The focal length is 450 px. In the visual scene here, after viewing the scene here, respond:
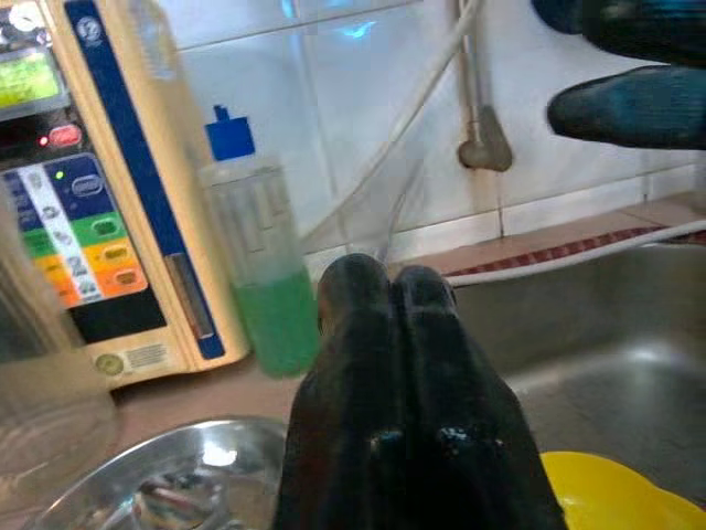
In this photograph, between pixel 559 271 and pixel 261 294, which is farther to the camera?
pixel 559 271

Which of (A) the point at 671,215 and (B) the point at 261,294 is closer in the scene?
(B) the point at 261,294

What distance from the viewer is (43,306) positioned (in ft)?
0.963

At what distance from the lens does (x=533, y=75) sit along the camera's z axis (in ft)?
1.613

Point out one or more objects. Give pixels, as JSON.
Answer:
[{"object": "clear plastic fork", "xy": [387, 209]}]

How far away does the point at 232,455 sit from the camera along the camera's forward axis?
26.3 cm

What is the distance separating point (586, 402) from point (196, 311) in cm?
39.9

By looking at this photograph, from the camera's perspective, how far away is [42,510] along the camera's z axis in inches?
9.22

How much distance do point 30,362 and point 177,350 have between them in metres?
0.092

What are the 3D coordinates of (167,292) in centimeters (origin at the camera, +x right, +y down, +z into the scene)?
(-13.7, 1.8, 32.5)

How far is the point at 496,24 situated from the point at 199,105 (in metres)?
0.326

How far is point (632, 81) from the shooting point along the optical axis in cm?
17.1

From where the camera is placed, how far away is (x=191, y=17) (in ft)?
1.432

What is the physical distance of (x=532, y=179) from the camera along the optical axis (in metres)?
0.529

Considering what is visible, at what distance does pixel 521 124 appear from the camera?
0.506 metres

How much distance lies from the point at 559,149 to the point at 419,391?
53.8cm

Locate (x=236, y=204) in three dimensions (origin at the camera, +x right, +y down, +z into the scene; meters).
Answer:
(-0.081, -0.043, 0.307)

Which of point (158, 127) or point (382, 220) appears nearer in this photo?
point (158, 127)
